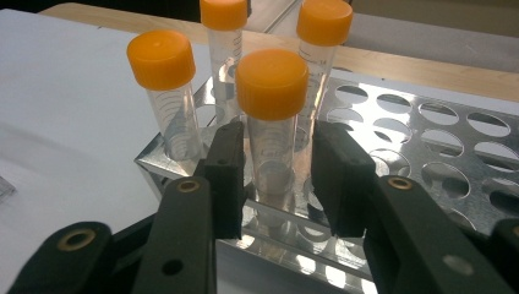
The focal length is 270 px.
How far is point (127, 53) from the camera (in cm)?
8.5
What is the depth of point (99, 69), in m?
0.315
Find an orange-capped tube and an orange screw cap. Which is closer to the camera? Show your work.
Orange-capped tube: pixel (273, 70), depth: about 7.2 cm
Orange screw cap: pixel (324, 15), depth: about 10.1 cm
Comparison: 7.2 < 10.1
Closer to the camera: orange-capped tube
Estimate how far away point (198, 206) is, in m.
0.064
